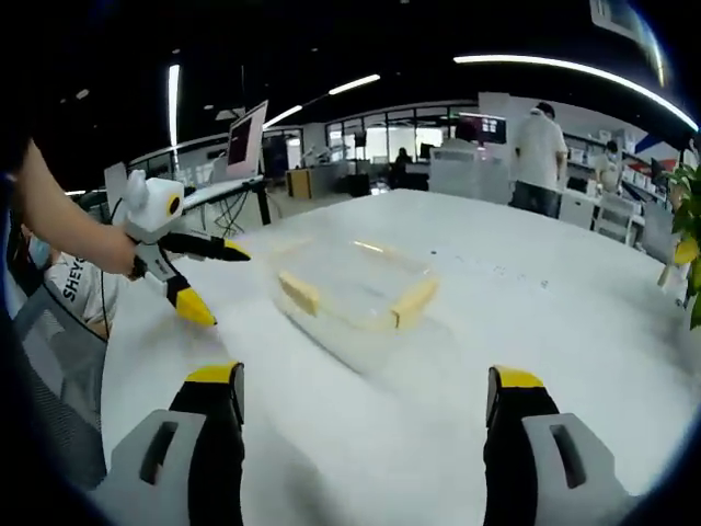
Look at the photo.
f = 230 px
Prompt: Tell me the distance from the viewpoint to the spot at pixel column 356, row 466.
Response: 11.8 cm

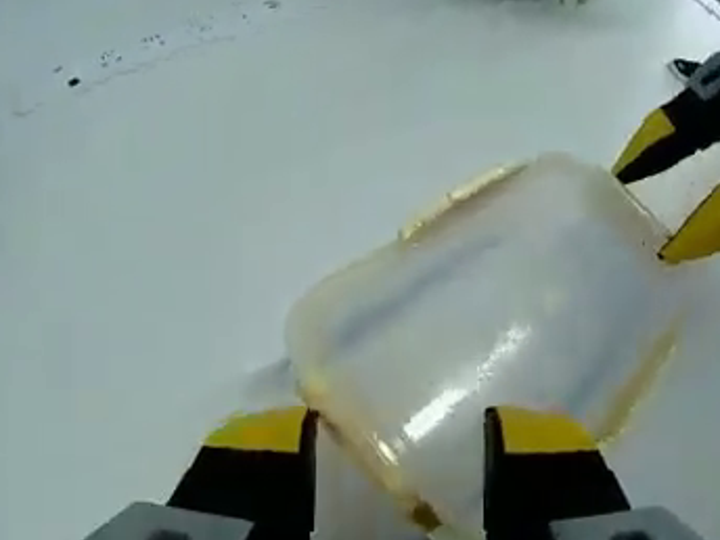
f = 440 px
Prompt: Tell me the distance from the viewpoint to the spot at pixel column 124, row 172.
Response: 25.3 cm

